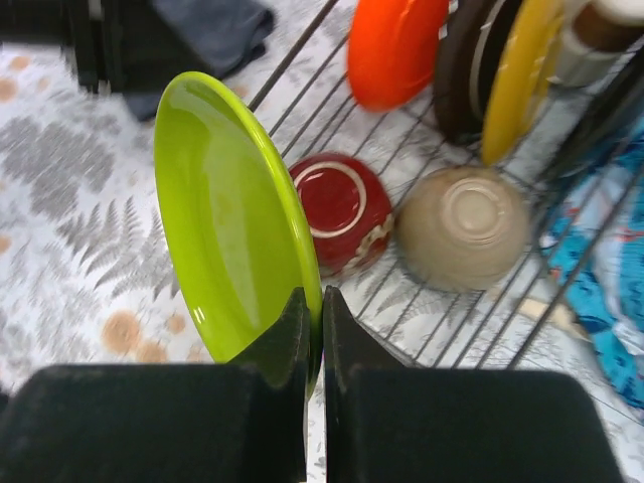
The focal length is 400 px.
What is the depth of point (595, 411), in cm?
3.3
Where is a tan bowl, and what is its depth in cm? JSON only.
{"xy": [461, 223], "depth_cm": 29.7}
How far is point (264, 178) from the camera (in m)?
0.17
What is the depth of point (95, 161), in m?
0.43
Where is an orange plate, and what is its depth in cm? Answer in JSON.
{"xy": [394, 32], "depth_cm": 28.5}
